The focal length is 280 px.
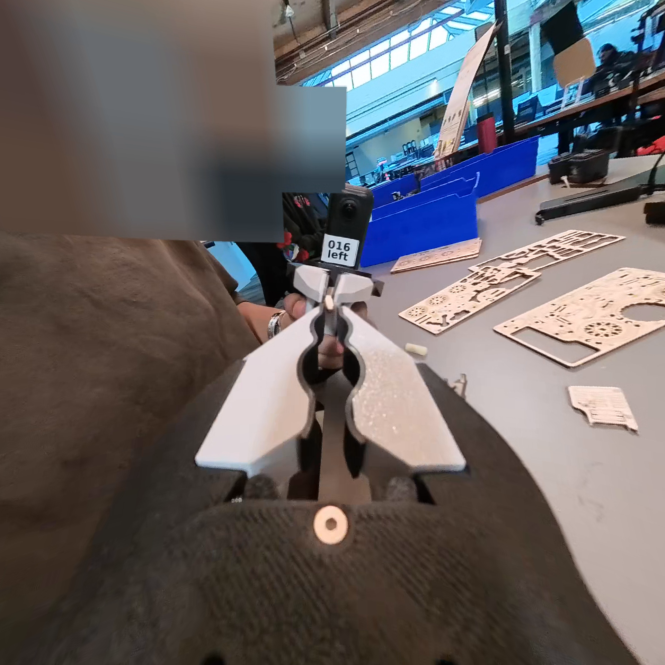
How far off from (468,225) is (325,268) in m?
0.43

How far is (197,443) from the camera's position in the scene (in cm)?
6.8

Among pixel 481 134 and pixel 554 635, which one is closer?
pixel 554 635

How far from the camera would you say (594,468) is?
0.16m

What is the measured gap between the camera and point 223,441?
0.07 m

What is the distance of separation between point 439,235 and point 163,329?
552 mm

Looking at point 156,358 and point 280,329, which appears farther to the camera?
point 280,329

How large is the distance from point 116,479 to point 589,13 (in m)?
8.37

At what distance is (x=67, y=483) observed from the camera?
137 millimetres

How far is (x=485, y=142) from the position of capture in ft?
3.35

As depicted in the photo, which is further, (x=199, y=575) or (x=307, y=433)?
(x=307, y=433)

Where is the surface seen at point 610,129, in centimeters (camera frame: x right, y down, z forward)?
(58.2, -42.4, 58.4)

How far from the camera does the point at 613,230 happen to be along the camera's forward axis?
396 millimetres

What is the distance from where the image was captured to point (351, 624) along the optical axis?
3.9 cm

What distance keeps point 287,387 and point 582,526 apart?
17.7 cm

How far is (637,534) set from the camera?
0.442 feet

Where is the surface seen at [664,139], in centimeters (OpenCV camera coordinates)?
(216.1, -125.5, 181.6)
